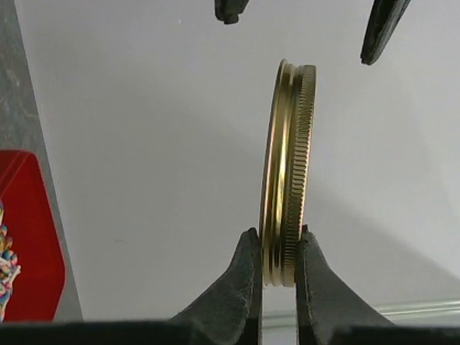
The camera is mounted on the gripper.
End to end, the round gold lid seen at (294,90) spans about 7 centimetres.
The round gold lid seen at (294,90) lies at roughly 13 centimetres from the camera.
